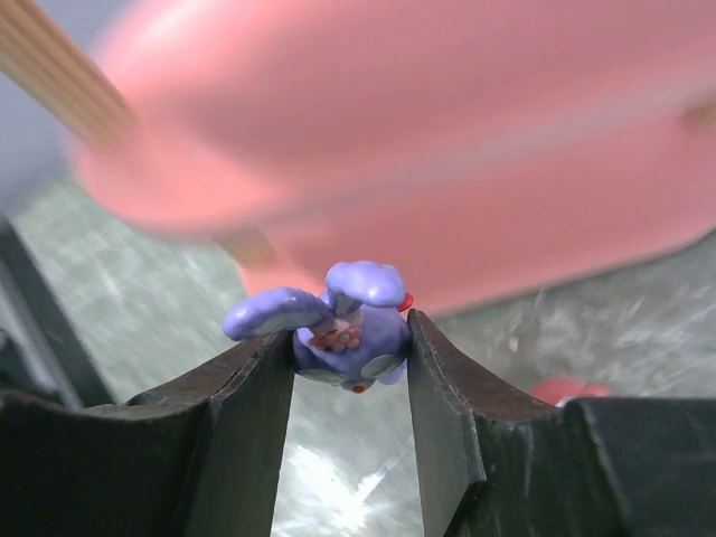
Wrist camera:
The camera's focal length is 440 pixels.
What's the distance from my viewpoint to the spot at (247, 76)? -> 20.3 cm.
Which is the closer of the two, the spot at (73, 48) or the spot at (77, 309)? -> The spot at (73, 48).
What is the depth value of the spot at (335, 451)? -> 31.3 cm.
